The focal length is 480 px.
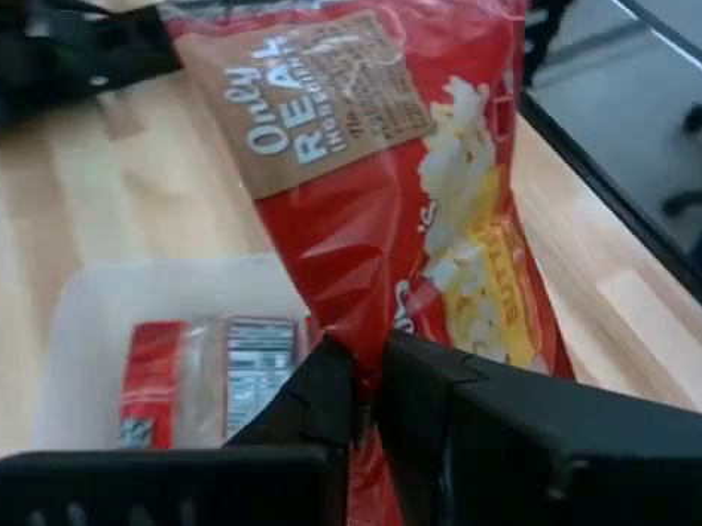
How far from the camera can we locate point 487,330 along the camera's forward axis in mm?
127

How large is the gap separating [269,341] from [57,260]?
0.18 metres

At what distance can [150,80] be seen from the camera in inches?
16.94

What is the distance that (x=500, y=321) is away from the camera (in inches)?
5.12

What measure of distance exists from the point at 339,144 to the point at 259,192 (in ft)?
0.06

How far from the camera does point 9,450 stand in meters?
0.27

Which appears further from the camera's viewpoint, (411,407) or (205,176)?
(205,176)

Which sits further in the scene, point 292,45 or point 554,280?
point 554,280

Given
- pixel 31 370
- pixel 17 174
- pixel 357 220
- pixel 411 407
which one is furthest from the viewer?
pixel 17 174

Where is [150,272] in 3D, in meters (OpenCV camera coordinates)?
(-0.143, 0.007, 0.333)

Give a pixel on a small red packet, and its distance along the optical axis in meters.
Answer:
(207, 387), 0.269 meters

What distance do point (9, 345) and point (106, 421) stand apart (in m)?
0.09

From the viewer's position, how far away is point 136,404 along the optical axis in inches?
10.16

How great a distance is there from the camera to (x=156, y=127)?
40.2 centimetres

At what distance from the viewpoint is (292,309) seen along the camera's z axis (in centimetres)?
32.6

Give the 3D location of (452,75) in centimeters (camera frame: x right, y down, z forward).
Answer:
(2.3, -4.2, 11.0)

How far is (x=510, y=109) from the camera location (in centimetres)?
12.2
